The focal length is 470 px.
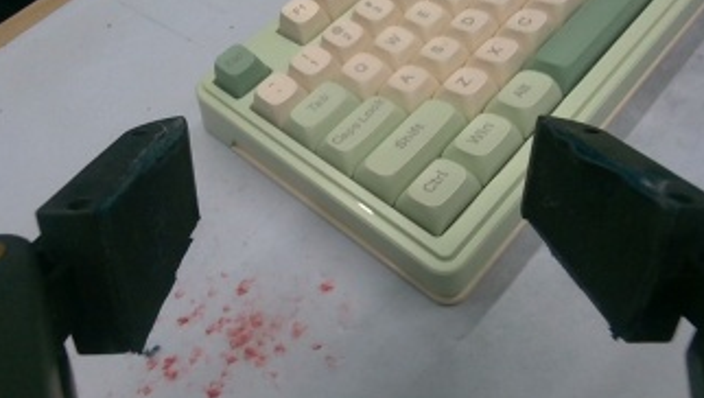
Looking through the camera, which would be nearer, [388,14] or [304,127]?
[304,127]

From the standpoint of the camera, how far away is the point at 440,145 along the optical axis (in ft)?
0.53

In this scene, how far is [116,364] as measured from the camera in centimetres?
17.0

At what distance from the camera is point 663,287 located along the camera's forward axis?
76mm

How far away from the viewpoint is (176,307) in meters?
0.18

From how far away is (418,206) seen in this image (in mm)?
146

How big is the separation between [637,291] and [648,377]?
0.07 m

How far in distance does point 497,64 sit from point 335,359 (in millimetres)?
116

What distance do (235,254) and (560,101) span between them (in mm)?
132

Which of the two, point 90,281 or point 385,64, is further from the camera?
point 385,64

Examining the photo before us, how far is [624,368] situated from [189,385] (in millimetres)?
133

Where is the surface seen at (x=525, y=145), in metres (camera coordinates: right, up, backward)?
(0.057, 0.018, -0.157)

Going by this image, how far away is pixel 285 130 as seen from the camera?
180mm

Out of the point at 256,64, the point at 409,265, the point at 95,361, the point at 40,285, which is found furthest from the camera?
the point at 256,64

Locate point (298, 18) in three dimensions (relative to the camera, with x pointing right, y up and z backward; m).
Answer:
(-0.023, 0.078, -0.201)

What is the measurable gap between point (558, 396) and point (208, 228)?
5.44 inches

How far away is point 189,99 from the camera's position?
24.9 cm

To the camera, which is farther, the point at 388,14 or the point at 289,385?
the point at 388,14

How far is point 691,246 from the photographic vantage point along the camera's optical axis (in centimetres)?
7.4

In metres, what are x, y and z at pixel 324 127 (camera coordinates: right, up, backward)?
(-0.010, 0.026, -0.172)

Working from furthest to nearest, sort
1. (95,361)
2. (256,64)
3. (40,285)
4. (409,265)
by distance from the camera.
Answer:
1. (256,64)
2. (95,361)
3. (409,265)
4. (40,285)

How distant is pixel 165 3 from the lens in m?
0.32

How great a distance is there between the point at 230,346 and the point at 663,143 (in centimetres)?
16.8
